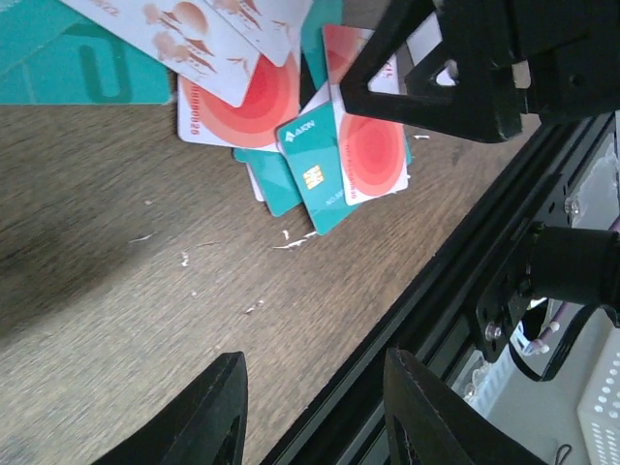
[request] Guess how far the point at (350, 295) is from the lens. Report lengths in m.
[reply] 0.208 m.
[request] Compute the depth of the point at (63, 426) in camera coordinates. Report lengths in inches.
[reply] 4.9 in.
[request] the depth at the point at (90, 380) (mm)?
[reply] 129 mm.
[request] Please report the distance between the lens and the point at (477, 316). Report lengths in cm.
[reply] 28.1 cm.
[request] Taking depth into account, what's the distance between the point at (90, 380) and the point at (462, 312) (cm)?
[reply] 24.5 cm.
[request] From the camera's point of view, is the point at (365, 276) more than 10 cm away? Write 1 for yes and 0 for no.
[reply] 1
